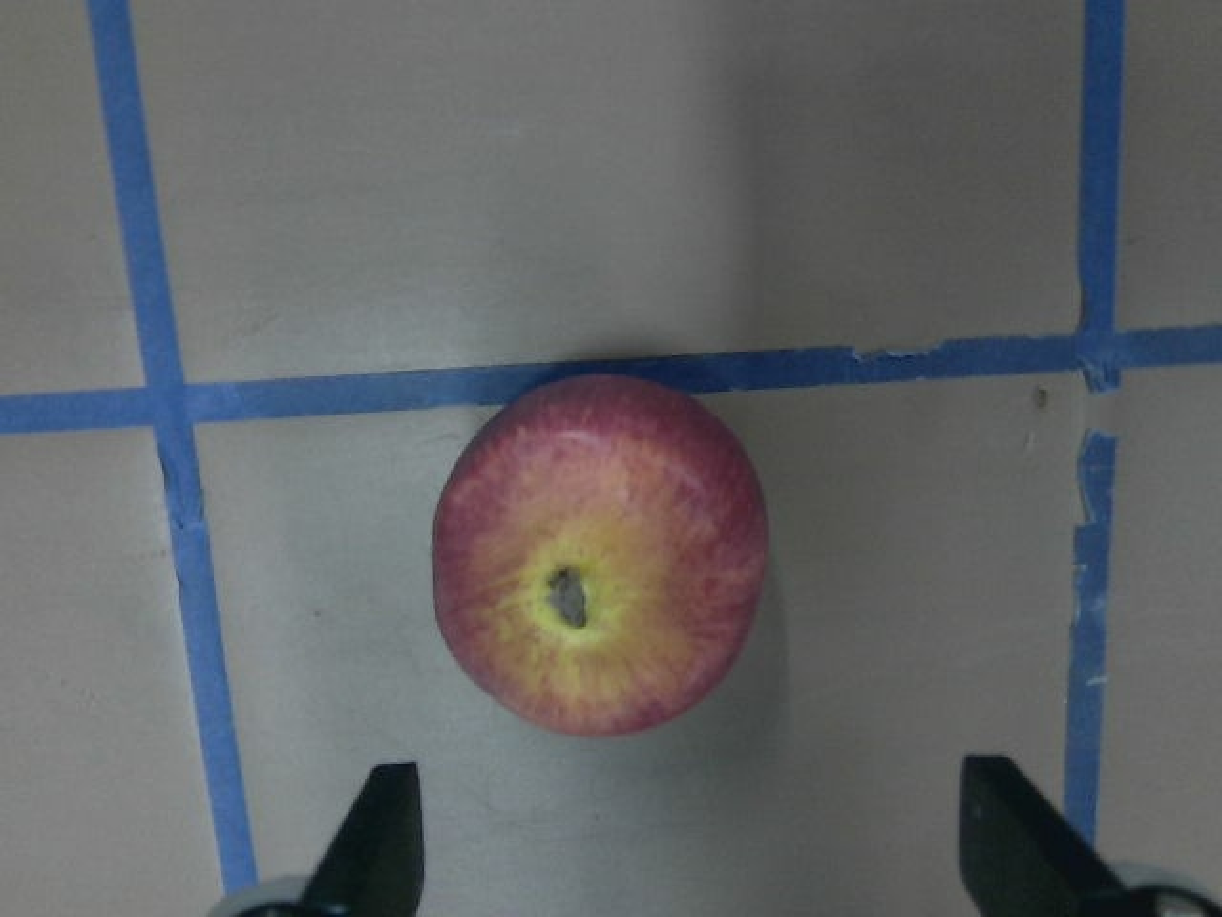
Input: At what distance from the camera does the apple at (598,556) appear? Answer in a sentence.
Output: Relative to the camera, the apple at (598,556) sits at a depth of 17.5 centimeters.
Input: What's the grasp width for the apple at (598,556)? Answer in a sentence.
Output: The apple at (598,556) measures 6.8 centimeters across.
